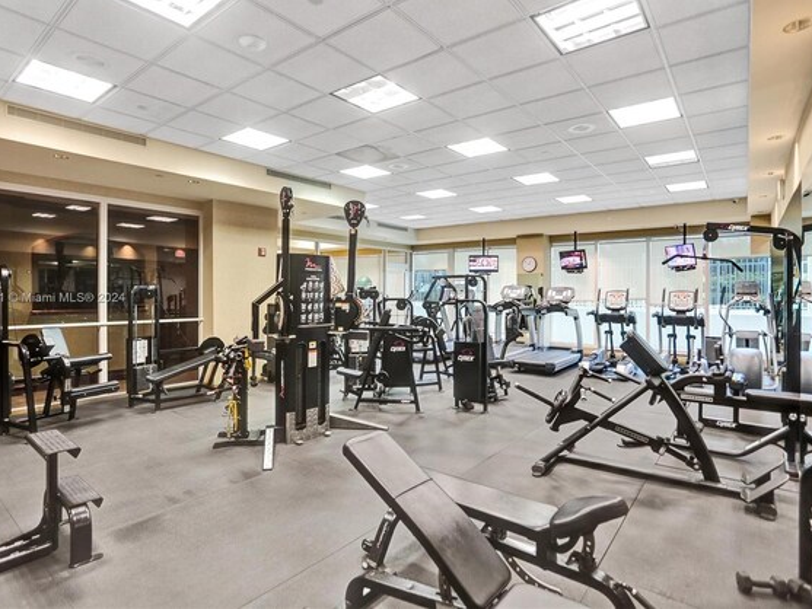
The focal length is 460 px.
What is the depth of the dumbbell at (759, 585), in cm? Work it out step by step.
Endpoints: (735, 583), (789, 590)
True size ≈ 26.6 cm
Size in pixels = √((789 - 735)² + (590 - 583)²) = 54 px
Distance from the camera = focal length · true size / size in pixels = 460 · 26.6 / 54 = 226.6 cm
